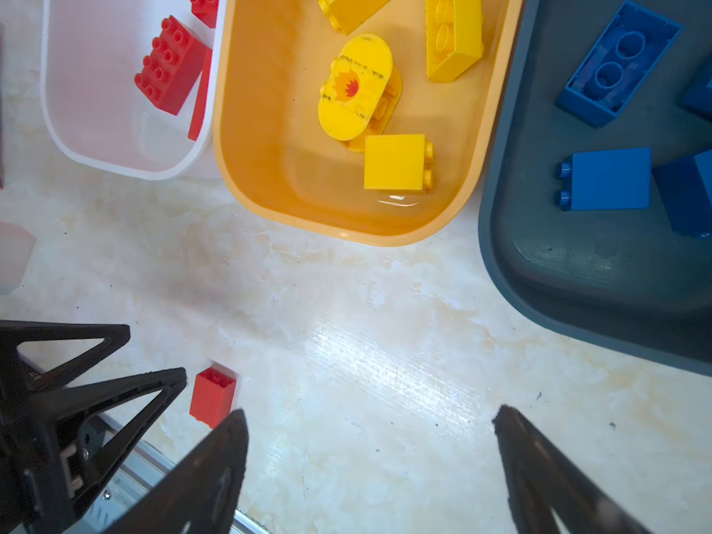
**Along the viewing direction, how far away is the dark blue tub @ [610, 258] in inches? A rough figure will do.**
approx. 7 inches

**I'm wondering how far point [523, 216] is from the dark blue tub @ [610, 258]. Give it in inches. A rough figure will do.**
approx. 2 inches

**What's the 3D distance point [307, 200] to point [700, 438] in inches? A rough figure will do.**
approx. 12 inches

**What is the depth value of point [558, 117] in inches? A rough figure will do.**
approx. 7 inches

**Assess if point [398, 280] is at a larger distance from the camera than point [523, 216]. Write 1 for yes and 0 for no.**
1

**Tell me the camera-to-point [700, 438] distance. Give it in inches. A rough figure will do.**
approx. 7 inches

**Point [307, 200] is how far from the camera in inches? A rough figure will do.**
approx. 9 inches

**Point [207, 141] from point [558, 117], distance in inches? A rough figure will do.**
approx. 9 inches

